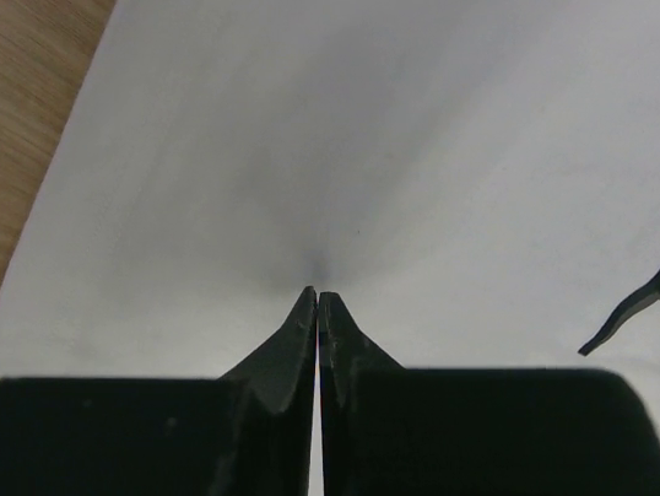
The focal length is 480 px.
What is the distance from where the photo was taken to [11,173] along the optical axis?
0.122 meters

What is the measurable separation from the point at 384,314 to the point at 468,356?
1.77 inches

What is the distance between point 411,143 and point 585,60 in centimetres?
5.6

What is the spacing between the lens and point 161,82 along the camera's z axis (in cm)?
11.9

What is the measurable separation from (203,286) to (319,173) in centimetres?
5.1

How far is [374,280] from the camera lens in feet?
0.535

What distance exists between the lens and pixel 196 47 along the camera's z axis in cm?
11.7

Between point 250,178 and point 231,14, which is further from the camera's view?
point 250,178

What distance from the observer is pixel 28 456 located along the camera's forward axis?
0.031m

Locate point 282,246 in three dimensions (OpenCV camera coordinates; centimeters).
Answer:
(-1.5, -0.1, 14.9)

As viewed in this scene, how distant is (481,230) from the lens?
0.530 ft

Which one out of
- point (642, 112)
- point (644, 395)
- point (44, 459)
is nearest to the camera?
point (44, 459)

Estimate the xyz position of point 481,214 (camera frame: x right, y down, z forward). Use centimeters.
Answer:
(5.0, -1.1, 15.8)

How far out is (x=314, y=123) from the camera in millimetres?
132

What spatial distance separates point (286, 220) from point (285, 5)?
58 millimetres

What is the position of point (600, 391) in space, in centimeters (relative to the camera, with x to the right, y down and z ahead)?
(1.9, 1.0, 3.4)

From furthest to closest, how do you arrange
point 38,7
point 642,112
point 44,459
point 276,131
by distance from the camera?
point 642,112 → point 276,131 → point 38,7 → point 44,459

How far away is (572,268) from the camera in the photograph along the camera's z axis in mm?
179

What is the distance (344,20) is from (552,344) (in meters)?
0.153

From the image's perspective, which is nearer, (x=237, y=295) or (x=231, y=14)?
(x=231, y=14)

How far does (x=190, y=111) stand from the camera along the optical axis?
0.406ft

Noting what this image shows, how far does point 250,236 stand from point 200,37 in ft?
0.185

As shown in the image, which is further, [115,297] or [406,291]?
[406,291]
